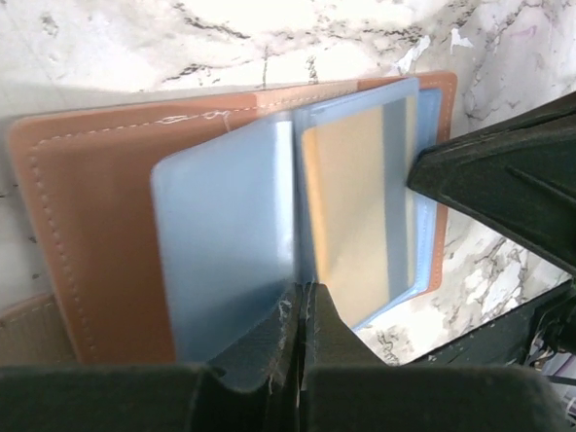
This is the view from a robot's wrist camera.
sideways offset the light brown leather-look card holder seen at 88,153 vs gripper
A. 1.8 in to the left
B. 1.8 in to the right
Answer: A. 1.8 in to the left
